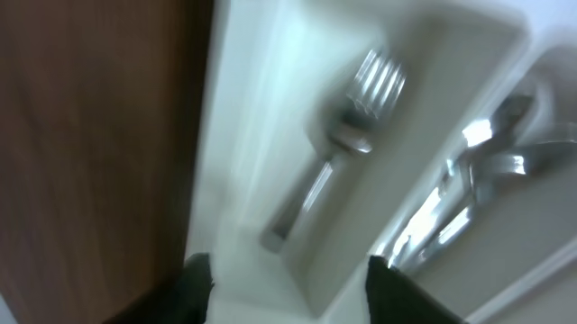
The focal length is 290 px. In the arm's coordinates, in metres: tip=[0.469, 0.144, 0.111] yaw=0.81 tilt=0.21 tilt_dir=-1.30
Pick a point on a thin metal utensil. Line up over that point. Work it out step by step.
Thin metal utensil: at (375, 88)
Spot straight below the gripper: (306, 113)
Error right in the picture ≈ 0.040 m
Error up in the picture ≈ 0.019 m
Picture right, in the arm's axes = (cos(yaw), sin(yaw)) = (cos(0.81), sin(0.81)) = (0.689, 0.724)
Picture up, in the arm's axes = (-sin(yaw), cos(yaw)) = (-0.724, 0.689)
Move = error right · picture right + error up · picture up = 0.040 · (0.689, 0.724) + 0.019 · (-0.724, 0.689) = (0.014, 0.042) m
Target = tip + move = (0.469, 0.144) + (0.014, 0.042) = (0.483, 0.186) m
Distance to move = √(0.014² + 0.042²) = 0.044 m
Already lined up (within 0.02 m)? 0.044 ≥ 0.02, so no
